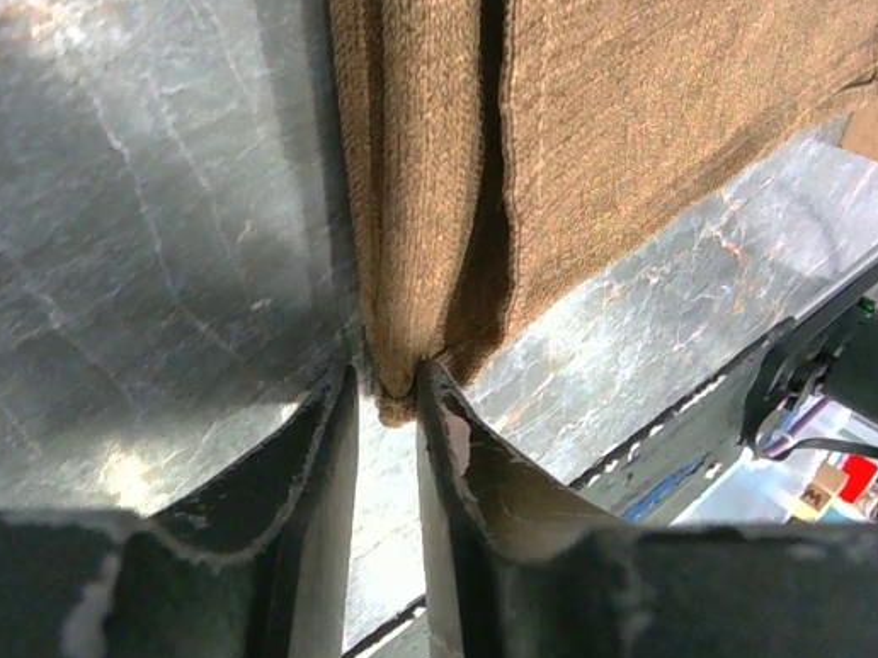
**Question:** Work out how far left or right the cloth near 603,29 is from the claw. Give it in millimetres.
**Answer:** 44 mm to the right

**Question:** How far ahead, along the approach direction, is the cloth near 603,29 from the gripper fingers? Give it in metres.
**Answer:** ~0.050 m

